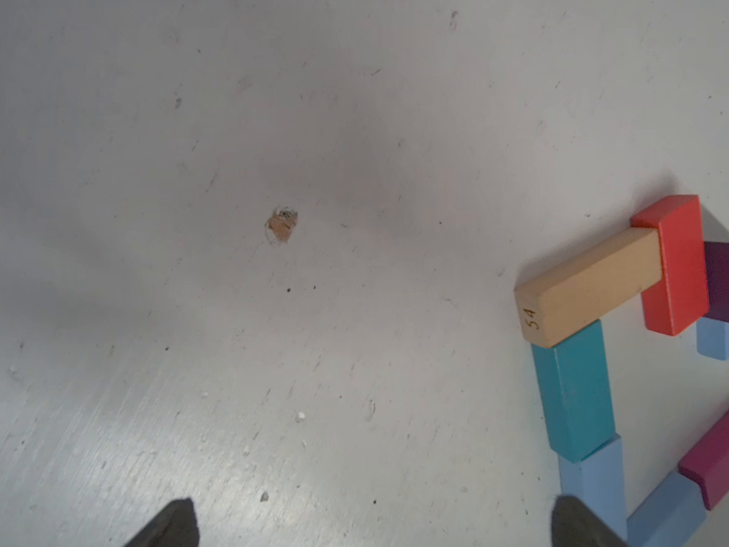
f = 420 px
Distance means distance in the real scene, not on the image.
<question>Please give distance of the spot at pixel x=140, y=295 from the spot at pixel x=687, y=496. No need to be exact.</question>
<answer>approximately 0.31 meters</answer>
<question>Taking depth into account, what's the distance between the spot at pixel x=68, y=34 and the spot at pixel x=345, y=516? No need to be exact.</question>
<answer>approximately 0.18 meters</answer>
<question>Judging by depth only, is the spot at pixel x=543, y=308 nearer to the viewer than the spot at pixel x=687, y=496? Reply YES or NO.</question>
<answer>YES</answer>
